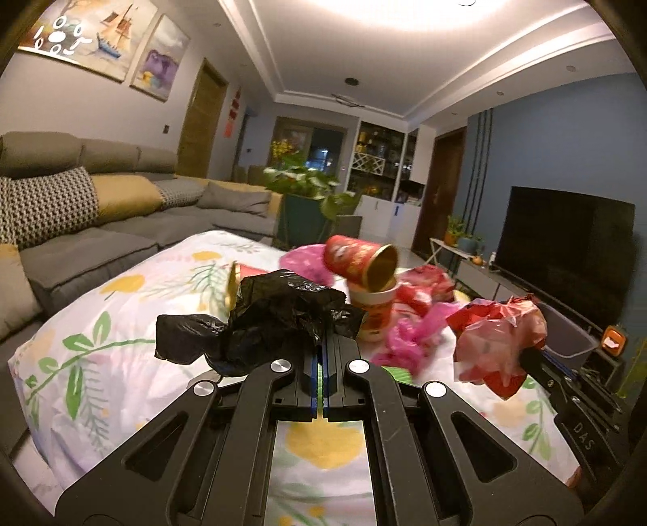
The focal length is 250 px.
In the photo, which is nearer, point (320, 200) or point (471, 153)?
point (320, 200)

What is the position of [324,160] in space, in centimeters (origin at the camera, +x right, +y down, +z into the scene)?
(6.7, -203.1, 481.0)

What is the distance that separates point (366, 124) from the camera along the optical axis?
14.771 feet

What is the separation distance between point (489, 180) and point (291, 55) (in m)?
3.148

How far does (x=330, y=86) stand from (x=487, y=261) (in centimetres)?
370.6

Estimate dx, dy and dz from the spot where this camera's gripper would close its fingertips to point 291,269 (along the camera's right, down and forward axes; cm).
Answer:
(-4.0, -2.2, 21.4)

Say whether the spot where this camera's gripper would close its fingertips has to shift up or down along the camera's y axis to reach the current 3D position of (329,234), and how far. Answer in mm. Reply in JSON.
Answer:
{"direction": "up", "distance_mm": 113}

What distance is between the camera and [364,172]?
4.793 meters

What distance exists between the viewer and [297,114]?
4.475 m

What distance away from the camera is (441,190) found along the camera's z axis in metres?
3.621

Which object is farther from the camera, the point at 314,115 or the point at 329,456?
the point at 314,115

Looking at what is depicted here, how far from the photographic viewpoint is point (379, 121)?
4397mm

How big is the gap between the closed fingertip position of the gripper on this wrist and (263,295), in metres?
0.039

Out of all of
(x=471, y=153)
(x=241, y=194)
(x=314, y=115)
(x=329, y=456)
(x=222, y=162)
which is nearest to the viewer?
(x=329, y=456)

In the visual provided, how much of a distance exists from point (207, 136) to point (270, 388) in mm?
3680

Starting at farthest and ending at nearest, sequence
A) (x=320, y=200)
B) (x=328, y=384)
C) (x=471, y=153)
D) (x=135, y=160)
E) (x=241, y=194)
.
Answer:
(x=471, y=153) → (x=241, y=194) → (x=135, y=160) → (x=320, y=200) → (x=328, y=384)

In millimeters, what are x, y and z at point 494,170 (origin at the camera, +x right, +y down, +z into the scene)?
(2059, -1053, 2266)

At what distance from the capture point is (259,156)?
473.8 centimetres

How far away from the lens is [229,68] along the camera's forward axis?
2.632 meters

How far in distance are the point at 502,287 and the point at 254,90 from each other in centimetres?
471.2

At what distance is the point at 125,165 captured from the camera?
1.287 m

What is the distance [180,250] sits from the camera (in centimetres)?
44.9

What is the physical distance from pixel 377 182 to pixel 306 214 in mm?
4560

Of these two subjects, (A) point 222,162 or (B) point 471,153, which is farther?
(A) point 222,162

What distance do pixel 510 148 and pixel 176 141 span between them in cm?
370.3

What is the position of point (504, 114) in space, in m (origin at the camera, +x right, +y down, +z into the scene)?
(2.211, -1.746, 1.963)

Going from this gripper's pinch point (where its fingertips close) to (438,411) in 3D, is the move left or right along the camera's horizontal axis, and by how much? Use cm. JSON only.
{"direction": "right", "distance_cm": 3.4}
